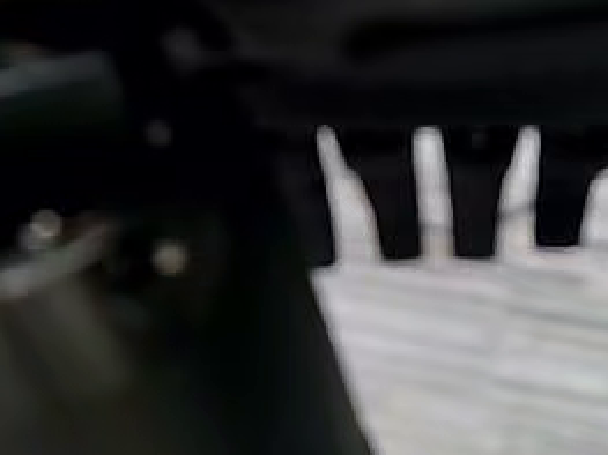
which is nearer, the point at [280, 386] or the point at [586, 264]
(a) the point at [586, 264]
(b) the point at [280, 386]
(b) the point at [280, 386]
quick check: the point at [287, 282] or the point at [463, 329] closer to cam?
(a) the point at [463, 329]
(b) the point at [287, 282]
(b) the point at [287, 282]
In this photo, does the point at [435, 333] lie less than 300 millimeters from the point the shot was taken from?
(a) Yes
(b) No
(b) No
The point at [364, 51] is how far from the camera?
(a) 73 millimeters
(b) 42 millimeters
(a) 73 millimeters
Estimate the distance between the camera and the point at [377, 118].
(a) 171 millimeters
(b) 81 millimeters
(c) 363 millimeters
(b) 81 millimeters
